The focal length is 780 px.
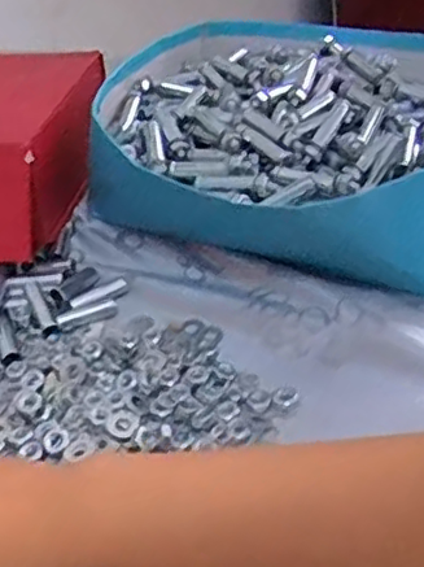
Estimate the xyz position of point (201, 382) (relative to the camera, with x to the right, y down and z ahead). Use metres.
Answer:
(-0.006, 0.055, 0.446)

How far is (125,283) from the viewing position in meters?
0.527

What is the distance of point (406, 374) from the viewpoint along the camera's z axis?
1.435 feet

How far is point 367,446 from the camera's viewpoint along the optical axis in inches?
12.96

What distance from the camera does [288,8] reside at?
6.708ft

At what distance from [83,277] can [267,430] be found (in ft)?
0.597

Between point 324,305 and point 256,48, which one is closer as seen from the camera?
point 324,305

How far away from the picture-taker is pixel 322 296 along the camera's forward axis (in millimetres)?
485

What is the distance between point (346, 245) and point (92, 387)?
17.4 cm

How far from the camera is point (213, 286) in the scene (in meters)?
0.526

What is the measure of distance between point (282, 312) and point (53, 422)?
0.152 meters

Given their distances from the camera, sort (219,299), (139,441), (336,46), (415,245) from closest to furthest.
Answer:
(139,441) < (415,245) < (219,299) < (336,46)

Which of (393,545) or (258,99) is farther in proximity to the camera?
(258,99)

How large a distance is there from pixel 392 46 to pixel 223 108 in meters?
0.167

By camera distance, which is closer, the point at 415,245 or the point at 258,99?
the point at 415,245

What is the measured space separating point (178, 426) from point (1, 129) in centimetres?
24.8

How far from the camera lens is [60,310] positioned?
50.6cm

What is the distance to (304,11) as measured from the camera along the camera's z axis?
2057 mm

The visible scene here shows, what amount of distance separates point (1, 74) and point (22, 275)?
0.174 metres

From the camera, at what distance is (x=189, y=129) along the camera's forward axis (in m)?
0.552

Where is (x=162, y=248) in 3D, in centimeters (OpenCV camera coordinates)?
(-3.5, -2.5, 56.1)

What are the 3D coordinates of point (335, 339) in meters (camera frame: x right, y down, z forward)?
(0.073, 0.033, 0.463)

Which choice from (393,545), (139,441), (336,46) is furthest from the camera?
(336,46)
